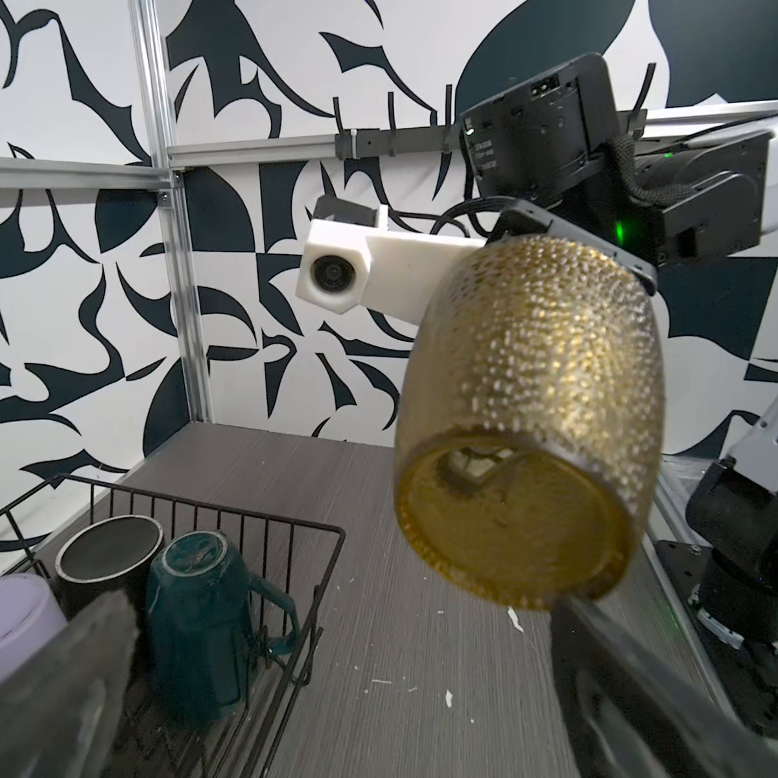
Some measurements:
> Suppose a half-photo thumbnail must exclude the dark-green mug. Which half, right or left, should it show?
right
> To reach the black dish rack at (232, 747) from the image centre, should the gripper move towards or away from the image's left edge?
towards
> Is the horizontal gap from the dark-green mug to the right edge bigger than half the image width?
yes
